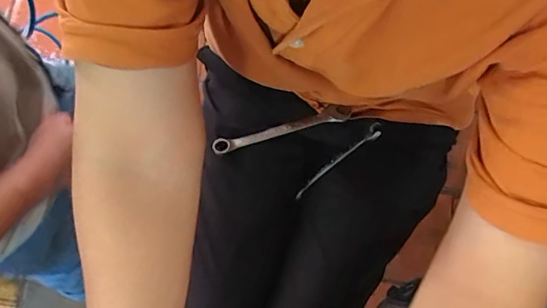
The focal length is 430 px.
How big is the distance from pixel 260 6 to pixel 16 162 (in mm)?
386

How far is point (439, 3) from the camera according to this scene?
0.761 ft

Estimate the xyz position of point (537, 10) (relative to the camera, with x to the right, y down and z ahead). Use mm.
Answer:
(124, -67, 203)

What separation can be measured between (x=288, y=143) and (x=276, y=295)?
7.71 inches

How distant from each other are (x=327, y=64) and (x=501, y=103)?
0.384ft

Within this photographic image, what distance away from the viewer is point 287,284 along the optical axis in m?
0.531

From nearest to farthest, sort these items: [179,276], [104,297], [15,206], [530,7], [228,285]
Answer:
[530,7] → [104,297] → [179,276] → [15,206] → [228,285]

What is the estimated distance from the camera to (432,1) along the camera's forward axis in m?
0.234

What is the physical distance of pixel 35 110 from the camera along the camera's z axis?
0.540m

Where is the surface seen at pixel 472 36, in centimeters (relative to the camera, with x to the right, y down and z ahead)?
(10.7, -6.3, 23.2)

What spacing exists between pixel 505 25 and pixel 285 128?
34.4cm

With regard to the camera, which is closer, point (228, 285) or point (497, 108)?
point (497, 108)

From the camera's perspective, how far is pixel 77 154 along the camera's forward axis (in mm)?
277

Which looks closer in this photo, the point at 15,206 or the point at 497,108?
the point at 497,108

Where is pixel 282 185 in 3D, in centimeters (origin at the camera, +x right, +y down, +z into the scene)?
(1.2, 4.2, 57.5)

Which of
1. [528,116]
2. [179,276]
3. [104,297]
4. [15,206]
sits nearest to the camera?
[528,116]

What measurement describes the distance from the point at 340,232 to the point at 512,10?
372 mm

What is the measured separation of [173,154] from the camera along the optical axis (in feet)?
0.943

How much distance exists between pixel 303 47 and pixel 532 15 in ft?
0.443

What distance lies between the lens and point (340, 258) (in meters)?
0.531

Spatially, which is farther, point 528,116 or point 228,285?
point 228,285

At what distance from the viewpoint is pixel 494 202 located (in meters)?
0.254

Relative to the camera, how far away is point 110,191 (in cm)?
26.7
